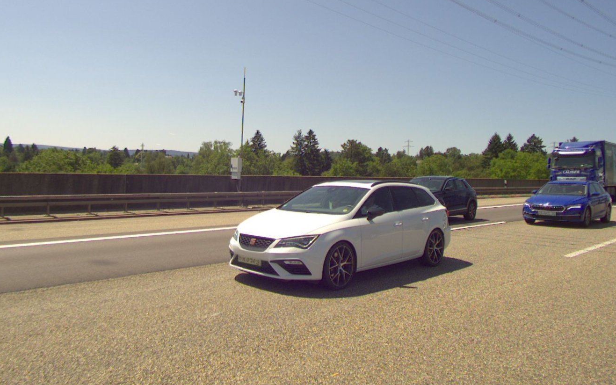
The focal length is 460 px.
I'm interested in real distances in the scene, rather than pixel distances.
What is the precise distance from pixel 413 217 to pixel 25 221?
11027mm

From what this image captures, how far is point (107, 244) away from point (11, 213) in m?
6.90

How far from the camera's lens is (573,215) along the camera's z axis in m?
15.7

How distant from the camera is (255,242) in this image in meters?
6.24

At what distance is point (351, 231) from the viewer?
21.1 ft

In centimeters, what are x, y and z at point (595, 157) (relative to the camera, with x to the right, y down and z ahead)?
(1806, -219, 3223)

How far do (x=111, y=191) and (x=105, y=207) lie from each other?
581 millimetres

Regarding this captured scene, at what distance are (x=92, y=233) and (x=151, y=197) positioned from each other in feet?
17.8

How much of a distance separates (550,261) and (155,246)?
24.3 ft

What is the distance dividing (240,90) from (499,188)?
25.9m

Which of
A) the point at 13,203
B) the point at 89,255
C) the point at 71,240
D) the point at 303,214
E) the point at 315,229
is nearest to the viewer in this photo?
the point at 315,229

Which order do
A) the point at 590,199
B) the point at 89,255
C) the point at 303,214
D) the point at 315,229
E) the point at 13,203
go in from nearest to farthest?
1. the point at 315,229
2. the point at 303,214
3. the point at 89,255
4. the point at 13,203
5. the point at 590,199

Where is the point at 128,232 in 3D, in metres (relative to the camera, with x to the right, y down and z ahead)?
(-4.52, 0.98, 11.27)

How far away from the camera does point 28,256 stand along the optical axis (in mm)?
7644

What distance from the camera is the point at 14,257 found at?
7.47m

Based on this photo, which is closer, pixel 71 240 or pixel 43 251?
pixel 43 251

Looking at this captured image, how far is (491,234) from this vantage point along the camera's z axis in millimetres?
13001

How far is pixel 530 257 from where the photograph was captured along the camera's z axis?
9.44 m

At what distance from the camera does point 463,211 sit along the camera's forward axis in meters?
17.0

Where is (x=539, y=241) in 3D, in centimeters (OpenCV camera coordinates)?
(541, 109, 1190)

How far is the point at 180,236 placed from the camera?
35.7ft

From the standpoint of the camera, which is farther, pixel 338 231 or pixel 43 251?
pixel 43 251

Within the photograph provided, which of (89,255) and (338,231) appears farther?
(89,255)
